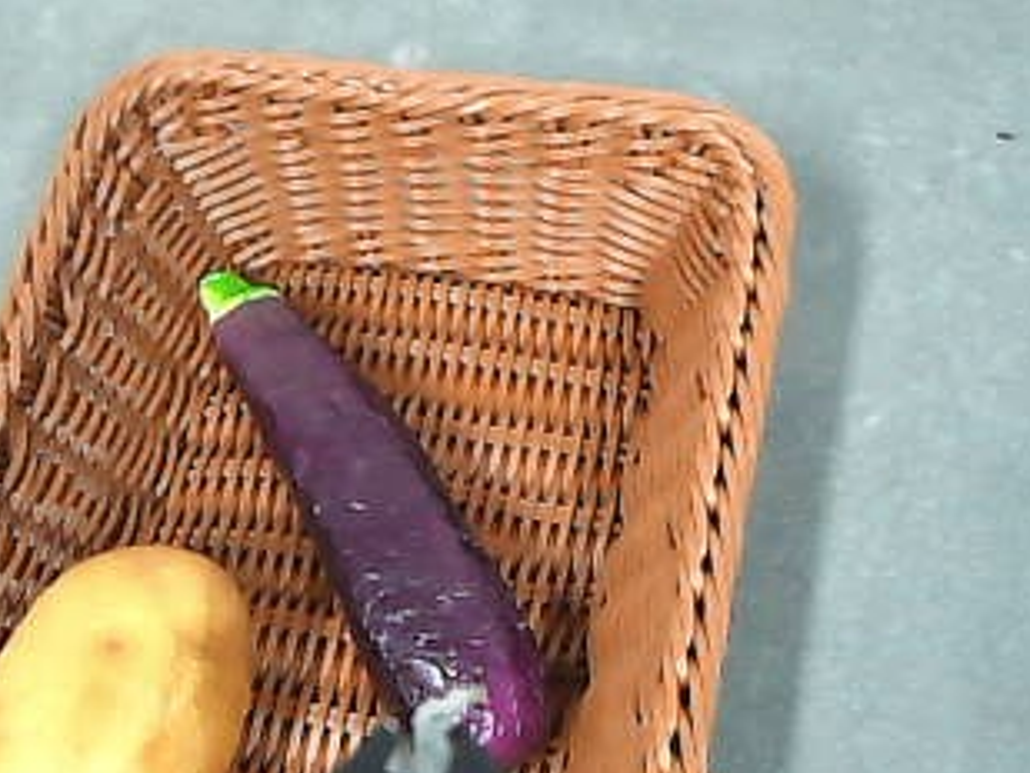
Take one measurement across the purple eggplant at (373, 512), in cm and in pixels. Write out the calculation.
Actual span ≈ 3.3 cm
Opposite edges: (321, 545), (435, 476)
Apparent span = sqrt((435 - 321)^2 + (545 - 476)^2) = 133 px
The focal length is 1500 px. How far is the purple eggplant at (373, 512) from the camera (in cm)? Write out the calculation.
Distance = focal length * actual span / apparent span = 1500 * 3.3 / 133 = 37.2 cm
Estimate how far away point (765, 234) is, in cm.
37.0
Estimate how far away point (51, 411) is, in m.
0.39
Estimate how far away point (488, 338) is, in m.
0.43
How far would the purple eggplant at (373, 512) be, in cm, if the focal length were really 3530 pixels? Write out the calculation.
Distance = focal length * actual span / apparent span = 3530 * 3.3 / 133 = 87.6 cm
